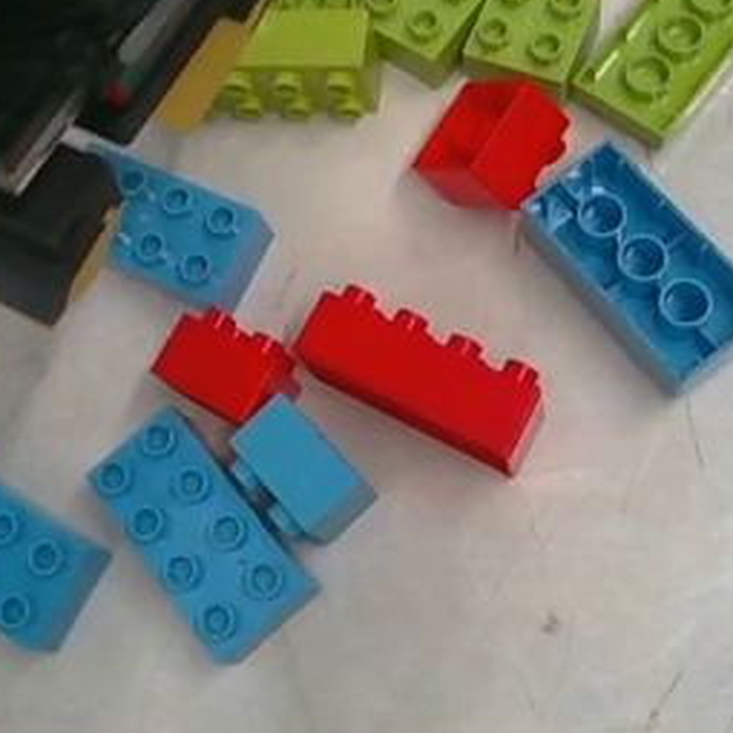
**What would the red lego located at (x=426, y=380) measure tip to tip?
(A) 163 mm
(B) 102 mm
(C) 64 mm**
(C) 64 mm

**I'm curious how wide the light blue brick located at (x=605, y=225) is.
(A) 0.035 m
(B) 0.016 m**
(A) 0.035 m

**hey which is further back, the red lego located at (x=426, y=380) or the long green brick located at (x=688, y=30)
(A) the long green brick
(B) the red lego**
(A) the long green brick

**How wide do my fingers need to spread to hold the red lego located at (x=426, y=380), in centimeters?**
2.2 cm

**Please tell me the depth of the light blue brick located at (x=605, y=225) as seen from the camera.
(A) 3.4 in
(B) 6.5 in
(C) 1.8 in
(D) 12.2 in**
(D) 12.2 in

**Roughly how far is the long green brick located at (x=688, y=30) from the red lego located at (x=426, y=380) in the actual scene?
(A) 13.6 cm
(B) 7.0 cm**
(A) 13.6 cm

